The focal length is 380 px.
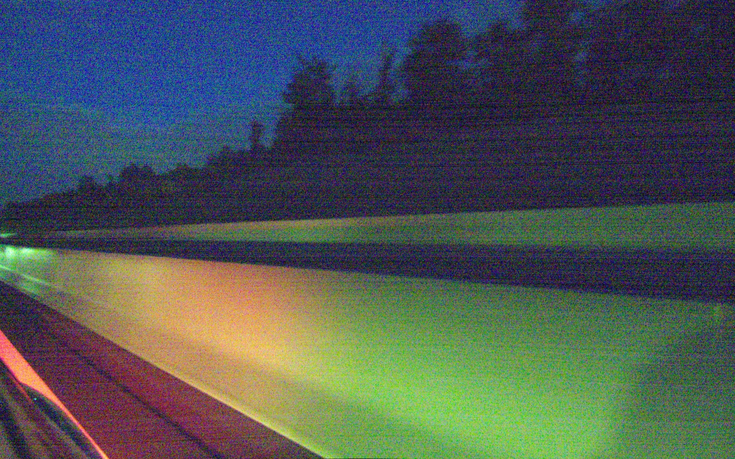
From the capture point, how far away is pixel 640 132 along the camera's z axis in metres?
26.3

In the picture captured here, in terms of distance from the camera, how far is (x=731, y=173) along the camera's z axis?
63.6 feet

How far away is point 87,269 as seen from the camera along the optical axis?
6863mm

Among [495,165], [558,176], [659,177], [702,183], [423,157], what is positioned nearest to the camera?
[702,183]

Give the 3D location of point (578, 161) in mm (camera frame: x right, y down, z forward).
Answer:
(14964, -4461, 26374)

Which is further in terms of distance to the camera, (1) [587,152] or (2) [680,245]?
(1) [587,152]

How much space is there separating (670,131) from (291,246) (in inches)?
1156

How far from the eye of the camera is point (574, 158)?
27207mm

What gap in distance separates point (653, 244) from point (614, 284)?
63cm

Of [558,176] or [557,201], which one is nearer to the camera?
[557,201]

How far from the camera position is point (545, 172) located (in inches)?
1069

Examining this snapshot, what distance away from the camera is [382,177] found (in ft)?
128

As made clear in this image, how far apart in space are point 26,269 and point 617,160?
29974mm

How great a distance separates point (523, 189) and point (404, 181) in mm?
11893

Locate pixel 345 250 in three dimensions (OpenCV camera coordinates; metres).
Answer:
(-0.23, 0.29, 5.12)

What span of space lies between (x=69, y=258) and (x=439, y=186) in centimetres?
2762

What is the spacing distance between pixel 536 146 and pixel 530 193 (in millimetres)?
7268

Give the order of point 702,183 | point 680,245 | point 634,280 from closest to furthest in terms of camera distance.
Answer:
point 680,245 < point 634,280 < point 702,183

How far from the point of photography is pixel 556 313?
5.96 feet

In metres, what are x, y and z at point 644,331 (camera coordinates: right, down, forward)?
(1.19, 0.42, 1.60)

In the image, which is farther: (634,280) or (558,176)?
(558,176)

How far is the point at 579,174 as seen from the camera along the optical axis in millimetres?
24994

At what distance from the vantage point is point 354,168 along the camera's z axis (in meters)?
45.3
